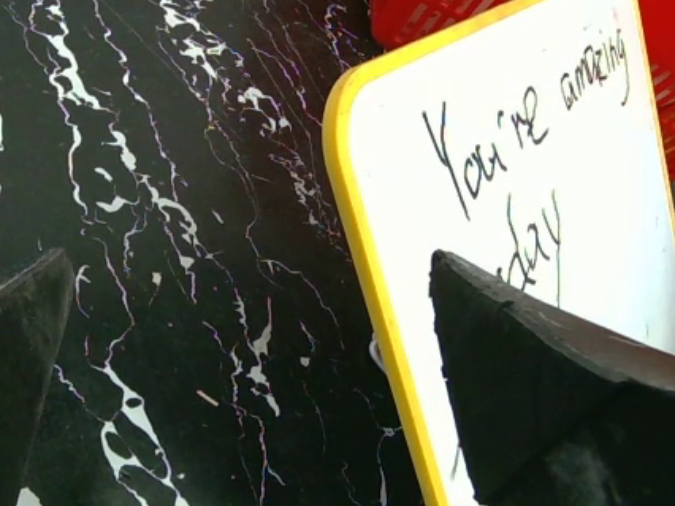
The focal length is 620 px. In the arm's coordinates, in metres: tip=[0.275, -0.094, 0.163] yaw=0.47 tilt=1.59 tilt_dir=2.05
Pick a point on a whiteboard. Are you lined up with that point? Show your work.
Whiteboard: at (498, 141)
Spot straight below the gripper: (93, 456)
Gap right in the picture ~ 0.118 m
Gap up in the picture ~ 0.102 m
Picture right, in the arm's axes = (cos(yaw), sin(yaw)) = (cos(0.47), sin(0.47)) = (0.892, 0.453)
Picture up, in the arm's axes = (-sin(yaw), cos(yaw)) = (-0.453, 0.892)
Move = gap right * picture right + gap up * picture up = 0.118 * (0.892, 0.453) + 0.102 * (-0.453, 0.892) = (0.059, 0.144) m
Goal = tip + move = (0.275, -0.094) + (0.059, 0.144) = (0.334, 0.050) m
Length of the move = sqrt(0.059**2 + 0.144**2) = 0.156 m
Lined up (within 0.02 m)? 0.156 >= 0.02, so no
